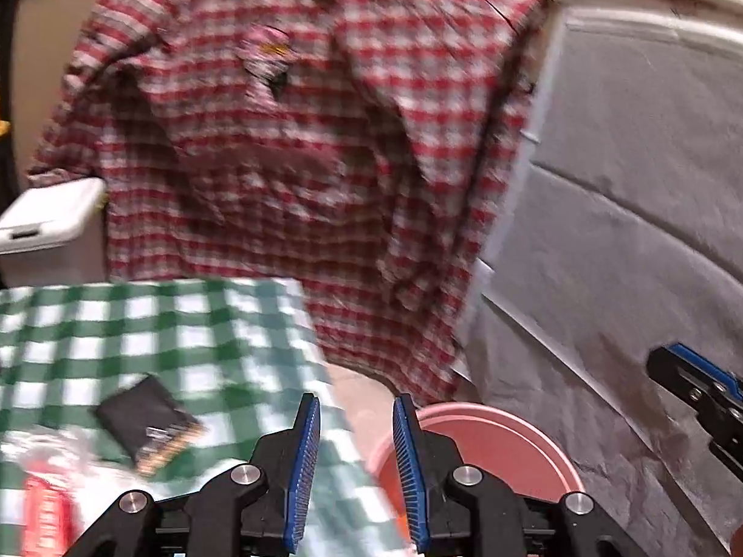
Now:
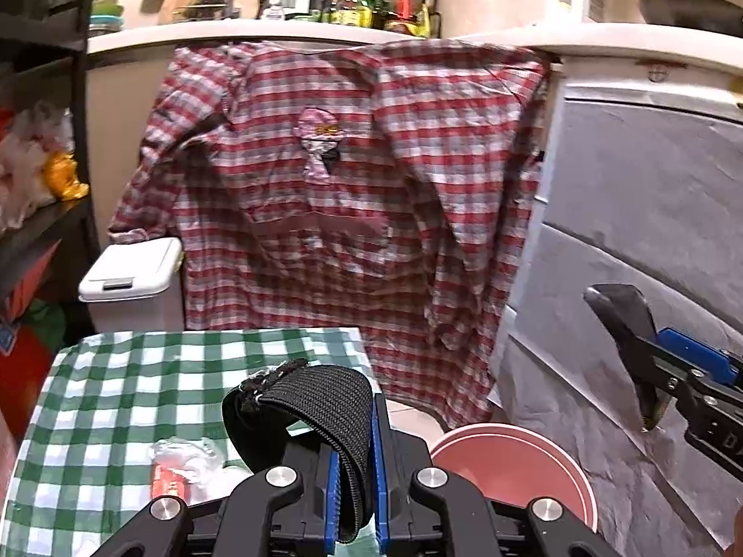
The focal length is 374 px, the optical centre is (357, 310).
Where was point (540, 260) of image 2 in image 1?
[527, 208]
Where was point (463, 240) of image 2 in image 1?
[433, 178]
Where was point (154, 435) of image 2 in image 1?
[39, 420]
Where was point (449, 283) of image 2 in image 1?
[413, 231]
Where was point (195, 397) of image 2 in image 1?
[93, 368]
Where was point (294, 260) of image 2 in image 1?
[230, 202]
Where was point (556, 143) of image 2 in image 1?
[553, 75]
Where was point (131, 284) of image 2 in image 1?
[38, 231]
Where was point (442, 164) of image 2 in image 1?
[411, 88]
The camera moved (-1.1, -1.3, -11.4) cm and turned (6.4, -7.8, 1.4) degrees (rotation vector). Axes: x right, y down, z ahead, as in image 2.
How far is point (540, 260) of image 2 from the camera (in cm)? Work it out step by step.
Same point in image 1: (527, 208)
Lens distortion: too large to triangulate
Depth by eye ~ 51.9 cm
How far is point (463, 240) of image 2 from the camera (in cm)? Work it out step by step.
Same point in image 1: (433, 178)
Lens distortion: too large to triangulate
Depth by eye ~ 57.0 cm
